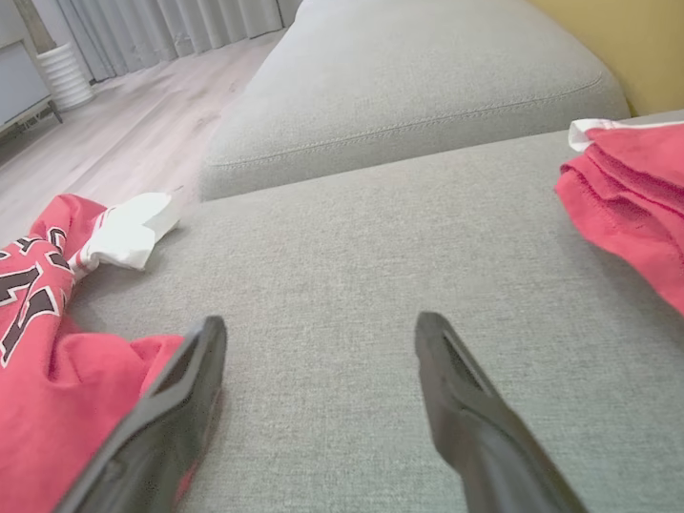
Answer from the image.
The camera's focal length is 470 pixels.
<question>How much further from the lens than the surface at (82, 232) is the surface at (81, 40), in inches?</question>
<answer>130.1 inches</answer>
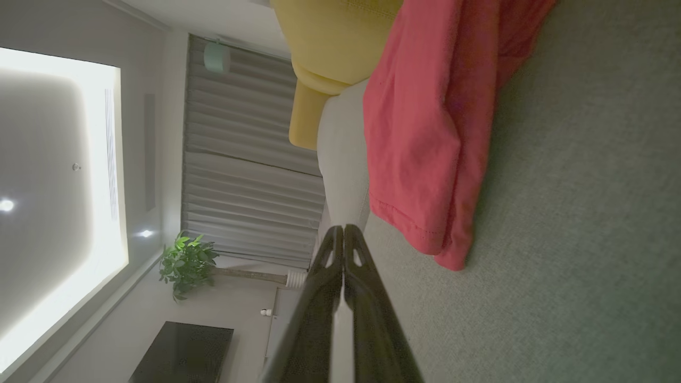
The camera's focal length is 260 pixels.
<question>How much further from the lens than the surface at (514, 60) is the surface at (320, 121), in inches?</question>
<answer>102.2 inches</answer>
